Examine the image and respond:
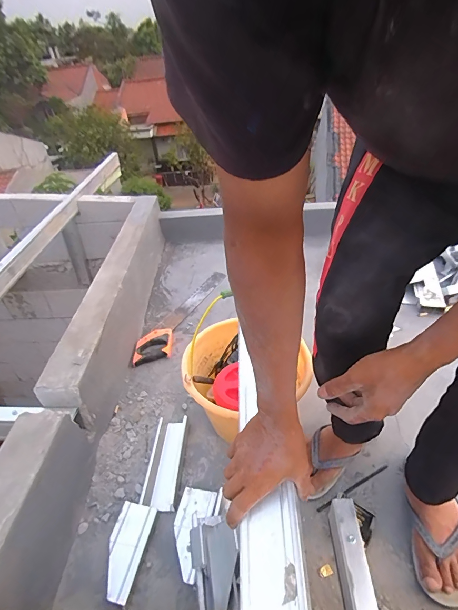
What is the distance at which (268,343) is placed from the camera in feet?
1.27

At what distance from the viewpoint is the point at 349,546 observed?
50.1cm

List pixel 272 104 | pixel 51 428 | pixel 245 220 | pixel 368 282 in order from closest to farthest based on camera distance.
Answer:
1. pixel 272 104
2. pixel 245 220
3. pixel 368 282
4. pixel 51 428

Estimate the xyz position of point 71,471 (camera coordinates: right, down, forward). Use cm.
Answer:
(-35.7, 37.8, 76.1)

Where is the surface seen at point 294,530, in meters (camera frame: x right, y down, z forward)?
(0.082, 0.284, 0.416)

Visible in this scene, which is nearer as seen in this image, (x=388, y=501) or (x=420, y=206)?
(x=420, y=206)

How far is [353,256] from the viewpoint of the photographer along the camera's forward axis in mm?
445

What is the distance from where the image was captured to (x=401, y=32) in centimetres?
18.0

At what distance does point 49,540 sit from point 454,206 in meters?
0.91

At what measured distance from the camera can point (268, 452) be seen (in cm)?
44.0

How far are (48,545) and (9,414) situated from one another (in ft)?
0.98

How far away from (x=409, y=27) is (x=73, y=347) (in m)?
0.89

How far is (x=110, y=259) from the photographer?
1.24 meters

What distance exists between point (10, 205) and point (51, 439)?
5.109 feet

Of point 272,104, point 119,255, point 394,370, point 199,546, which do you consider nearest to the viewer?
point 272,104

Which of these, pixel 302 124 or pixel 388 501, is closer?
pixel 302 124

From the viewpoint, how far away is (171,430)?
0.88m

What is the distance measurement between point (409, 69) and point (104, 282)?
105.6 centimetres

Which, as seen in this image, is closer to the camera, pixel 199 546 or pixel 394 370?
pixel 394 370

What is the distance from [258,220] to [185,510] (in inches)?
26.31

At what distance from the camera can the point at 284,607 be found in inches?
14.43

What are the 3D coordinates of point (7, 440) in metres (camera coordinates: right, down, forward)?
(-0.432, 0.266, 0.659)

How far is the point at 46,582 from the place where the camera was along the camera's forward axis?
640mm
